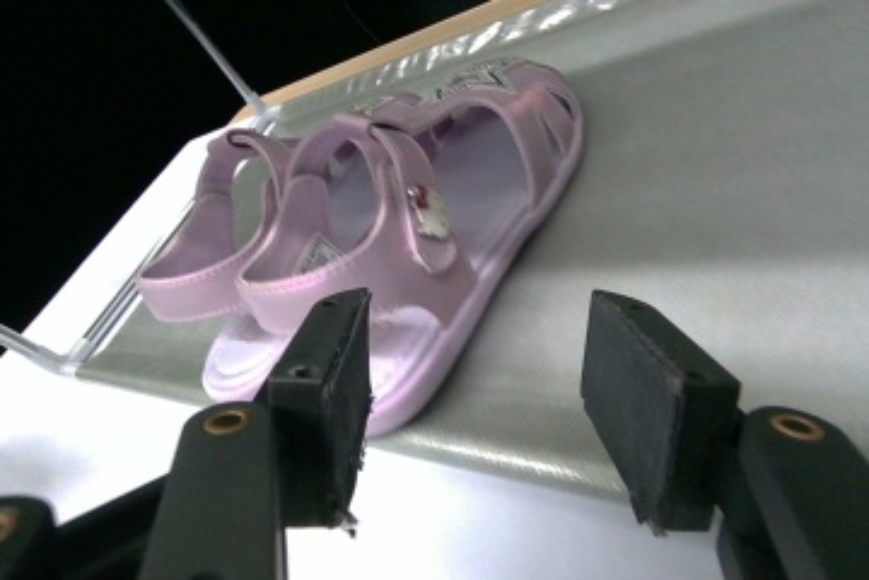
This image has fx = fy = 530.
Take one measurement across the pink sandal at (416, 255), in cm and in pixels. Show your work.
True span ≈ 8.2 cm
Edges: (288, 173), (488, 301)
Span in the image = √((488 - 288)² + (301 - 173)²) = 237 px
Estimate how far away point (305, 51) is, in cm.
131.7
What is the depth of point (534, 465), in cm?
13.6
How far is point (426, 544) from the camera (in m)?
0.145
